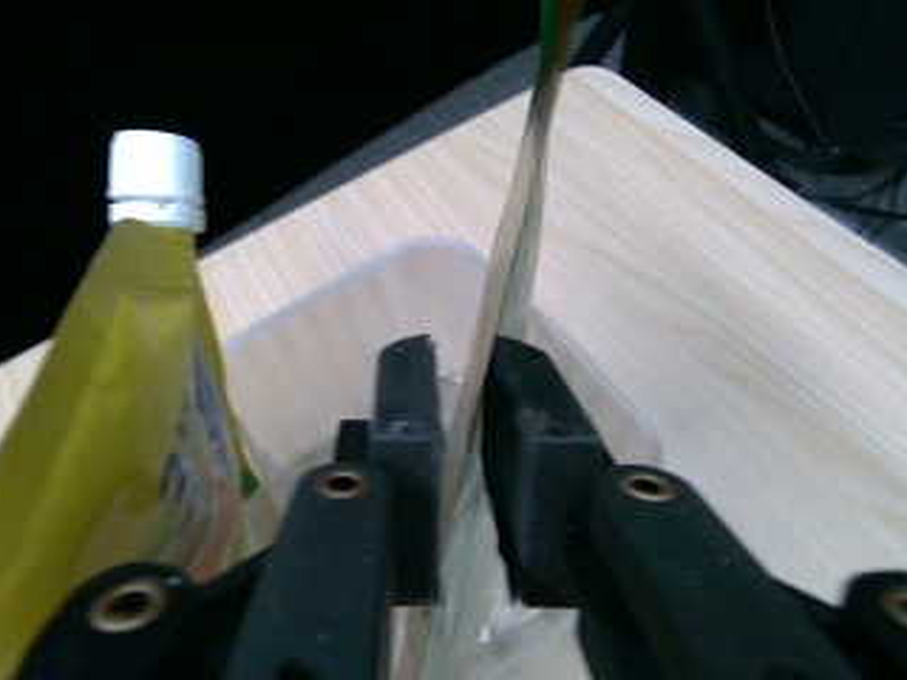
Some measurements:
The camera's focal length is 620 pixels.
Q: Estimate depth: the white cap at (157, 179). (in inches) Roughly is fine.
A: 5
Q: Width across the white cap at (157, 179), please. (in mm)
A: 20
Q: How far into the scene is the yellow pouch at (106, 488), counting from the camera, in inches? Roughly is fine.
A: 3
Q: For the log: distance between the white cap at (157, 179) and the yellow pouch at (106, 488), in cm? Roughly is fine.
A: 8
